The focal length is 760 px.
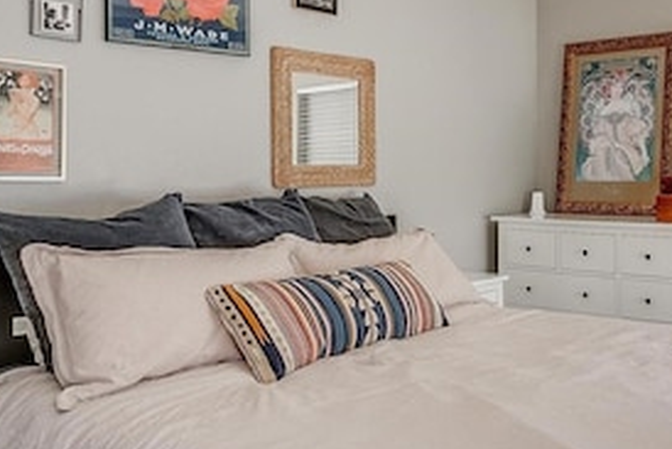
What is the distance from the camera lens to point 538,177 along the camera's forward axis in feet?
15.6

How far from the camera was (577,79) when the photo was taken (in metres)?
4.47

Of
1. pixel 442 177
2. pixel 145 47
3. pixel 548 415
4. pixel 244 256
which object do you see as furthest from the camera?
pixel 442 177

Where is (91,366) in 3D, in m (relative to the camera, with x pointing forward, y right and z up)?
(2.06, -0.59, -0.35)

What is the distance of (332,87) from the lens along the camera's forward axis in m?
3.54

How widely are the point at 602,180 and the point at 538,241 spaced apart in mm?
587

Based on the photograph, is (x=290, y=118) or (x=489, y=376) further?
(x=290, y=118)

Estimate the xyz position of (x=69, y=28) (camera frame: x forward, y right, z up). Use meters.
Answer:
(2.77, -0.89, 0.68)

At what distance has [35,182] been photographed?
2731 mm

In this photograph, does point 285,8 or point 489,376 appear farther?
point 285,8

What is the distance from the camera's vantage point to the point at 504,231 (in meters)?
4.34

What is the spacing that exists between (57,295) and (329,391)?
777 mm

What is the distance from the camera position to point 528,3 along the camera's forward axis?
183 inches

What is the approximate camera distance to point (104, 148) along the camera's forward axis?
288cm

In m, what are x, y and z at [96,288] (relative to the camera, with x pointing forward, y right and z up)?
(2.16, -0.61, -0.16)

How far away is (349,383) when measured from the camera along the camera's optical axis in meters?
1.99

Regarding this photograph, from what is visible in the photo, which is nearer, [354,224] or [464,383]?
[464,383]

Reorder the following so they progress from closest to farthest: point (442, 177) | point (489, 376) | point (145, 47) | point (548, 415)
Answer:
1. point (548, 415)
2. point (489, 376)
3. point (145, 47)
4. point (442, 177)

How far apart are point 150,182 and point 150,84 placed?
37 cm

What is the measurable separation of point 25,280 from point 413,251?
1265mm

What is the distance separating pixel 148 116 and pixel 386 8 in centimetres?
141

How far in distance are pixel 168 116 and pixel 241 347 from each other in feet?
3.94

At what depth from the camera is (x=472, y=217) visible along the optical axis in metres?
4.30
